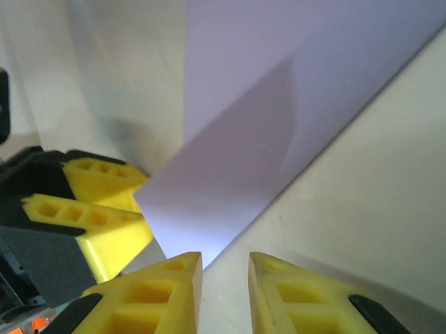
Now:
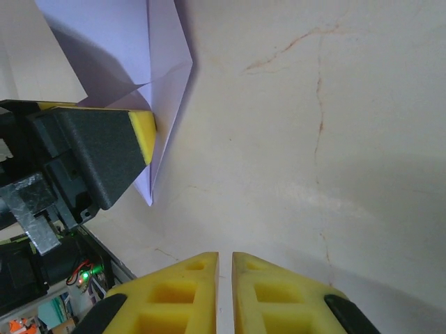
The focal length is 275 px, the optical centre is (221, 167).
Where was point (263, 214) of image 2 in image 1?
[234, 244]
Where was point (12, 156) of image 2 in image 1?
out of view
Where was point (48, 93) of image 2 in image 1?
[52, 107]
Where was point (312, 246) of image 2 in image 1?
hidden
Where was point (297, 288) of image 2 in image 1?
on the gripper
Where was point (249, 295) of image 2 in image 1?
on the gripper
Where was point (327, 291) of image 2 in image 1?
on the gripper
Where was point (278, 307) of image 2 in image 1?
on the gripper
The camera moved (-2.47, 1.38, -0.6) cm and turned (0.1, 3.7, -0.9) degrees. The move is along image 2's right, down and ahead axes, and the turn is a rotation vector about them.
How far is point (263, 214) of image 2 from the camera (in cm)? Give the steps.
Match in image 1: (234, 244)
Lens distortion: small
With the camera's turn undone = (234, 244) rotated by (-0.1, -3.7, 0.9) degrees = (215, 245)
Shift in x = 215 − 263 = -48 px
Pixels from centre = 215 − 221 = -6 px
Depth = (focal length × move right − pixels from centre × move ahead) ÷ shift = (275 × (-2.47) − (-6) × (-0.6)) ÷ (-48) = (-679.25 − 3.6) ÷ (-48) = -682.85 ÷ (-48) = 14.2 cm
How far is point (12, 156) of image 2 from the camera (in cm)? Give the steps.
Match in image 1: out of view, so can't triangulate
Estimated depth ≈ 13.9 cm
